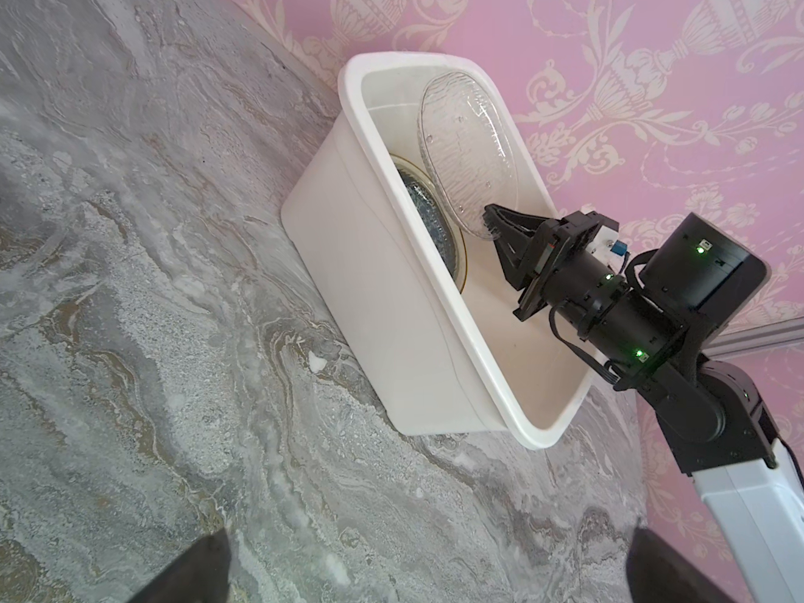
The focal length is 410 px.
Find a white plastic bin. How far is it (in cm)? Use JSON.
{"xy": [463, 369], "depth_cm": 34.0}
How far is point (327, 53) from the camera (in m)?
0.52
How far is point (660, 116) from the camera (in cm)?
51.9
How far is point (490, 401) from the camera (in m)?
0.34
